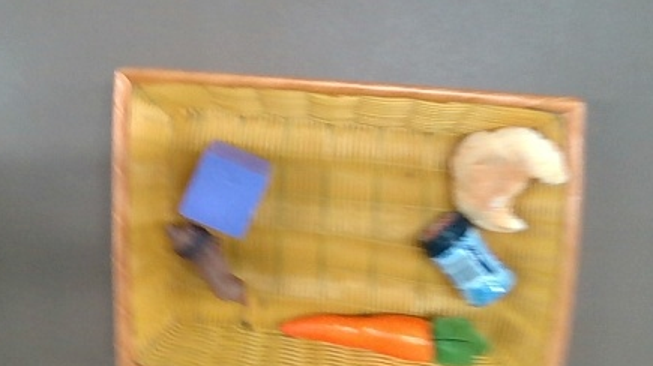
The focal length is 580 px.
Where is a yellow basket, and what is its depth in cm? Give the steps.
Pixel: (358, 153)
Edges: (114, 227), (576, 261)
Apparent size = √((576 - 114)² + (261 - 227)²) = 463 px
Real size ≈ 39.7 cm
Depth = focal length · real size / apparent size = 580 · 39.7 / 463 = 49.7 cm
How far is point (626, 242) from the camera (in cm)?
54.0
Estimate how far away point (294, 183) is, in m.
0.555
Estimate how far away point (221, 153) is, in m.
0.510
